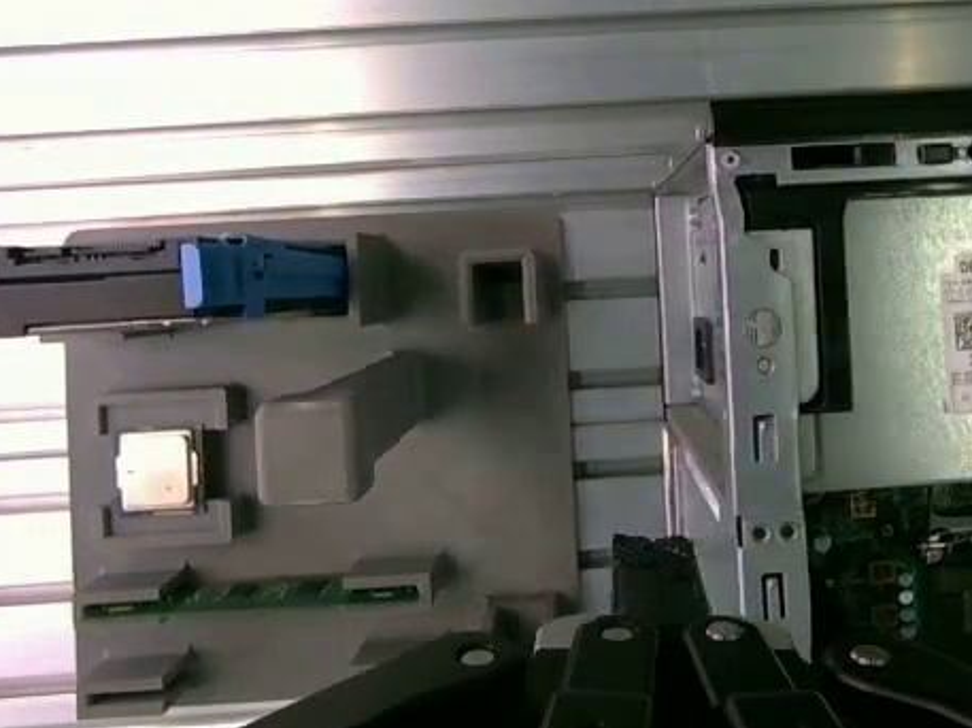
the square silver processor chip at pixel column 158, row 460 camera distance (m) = 0.348
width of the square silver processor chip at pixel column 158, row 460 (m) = 0.034
